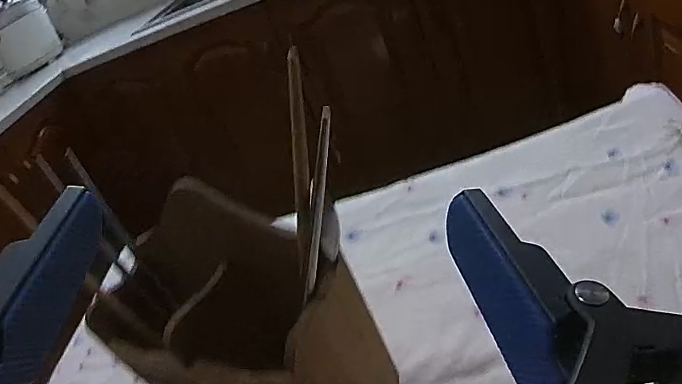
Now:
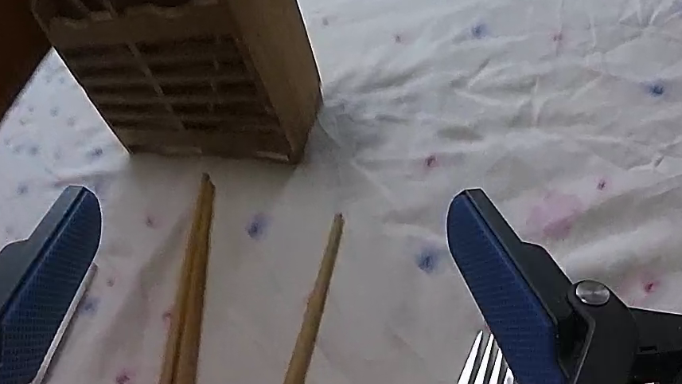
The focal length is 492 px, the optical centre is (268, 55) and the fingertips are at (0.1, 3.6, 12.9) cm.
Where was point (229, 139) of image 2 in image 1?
out of view
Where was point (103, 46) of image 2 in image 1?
[171, 377]
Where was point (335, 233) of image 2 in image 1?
out of view
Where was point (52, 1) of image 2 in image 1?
[108, 319]
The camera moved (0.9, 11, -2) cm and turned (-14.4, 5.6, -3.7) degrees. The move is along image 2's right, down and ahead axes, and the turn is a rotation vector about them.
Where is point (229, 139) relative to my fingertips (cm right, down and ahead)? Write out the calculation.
In image 1: out of view, so can't triangulate
Estimated depth: about 27.4 cm
Right of the camera = (x - centre x) * depth / focal length = (229 - 268) * 27.4 / 492 = -2.2 cm
Down from the camera = (y - centre y) * depth / focal length = (139 - 55) * 27.4 / 492 = 4.7 cm
Offset = (right, down, depth) - fingertips = (-2.2, 4.7, 27.4) - (0.1, 3.6, 12.9) = (-2.3, 1.1, 14.5) cm
Between the fingers? no
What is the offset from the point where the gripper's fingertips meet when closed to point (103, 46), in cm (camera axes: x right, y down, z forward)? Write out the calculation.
In image 1: (171, 377)
Lens distortion: too large to triangulate
Estimated depth: about 26.0 cm
Right of the camera: about -9.1 cm
Down from the camera: about -0.5 cm
Offset = (right, down, depth) - fingertips = (-9.1, -0.5, 26.0) - (0.1, 3.6, 12.9) = (-9.2, -4.1, 13.1) cm
Between the fingers? no
